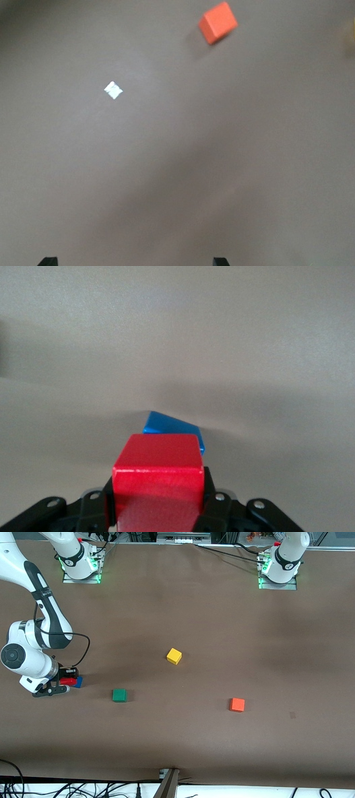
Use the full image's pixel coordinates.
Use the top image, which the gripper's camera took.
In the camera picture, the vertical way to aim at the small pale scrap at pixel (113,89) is up.
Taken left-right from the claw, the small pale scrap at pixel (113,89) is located 7.3cm left.
